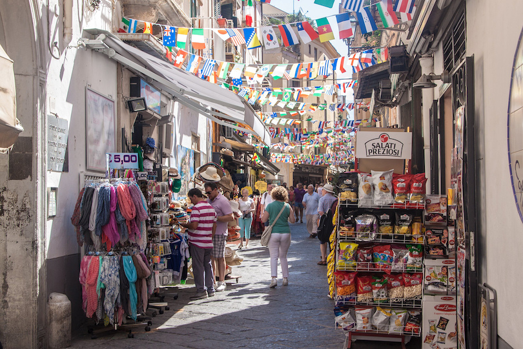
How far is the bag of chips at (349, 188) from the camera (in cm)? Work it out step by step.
Endpoints: (350, 171), (349, 201)
Real size ≈ 31.3 cm
Size in pixels = √((350 - 349)² + (201 - 171)²) = 30 px
Focal length ≈ 540 px
Distance from the camera = focal length × real size / size in pixels = 540 × 31.3 / 30 = 563.4 cm
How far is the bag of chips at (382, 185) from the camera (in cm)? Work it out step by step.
Endpoints: (382, 171), (383, 205)
Real size ≈ 34.7 cm
Size in pixels = √((383 - 382)² + (205 - 171)²) = 34 px
Distance from the camera = focal length × real size / size in pixels = 540 × 34.7 / 34 = 551.1 cm
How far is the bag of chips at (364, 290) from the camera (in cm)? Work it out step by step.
Endpoints: (365, 275), (364, 301)
Real size ≈ 27.2 cm
Size in pixels = √((365 - 364)² + (301 - 275)²) = 26 px
Distance from the camera = focal length × real size / size in pixels = 540 × 27.2 / 26 = 564.9 cm
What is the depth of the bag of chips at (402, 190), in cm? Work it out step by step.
Endpoints: (403, 174), (399, 202)
Real size ≈ 28.7 cm
Size in pixels = √((403 - 399)² + (202 - 174)²) = 28 px
Distance from the camera = focal length × real size / size in pixels = 540 × 28.7 / 28 = 553.5 cm
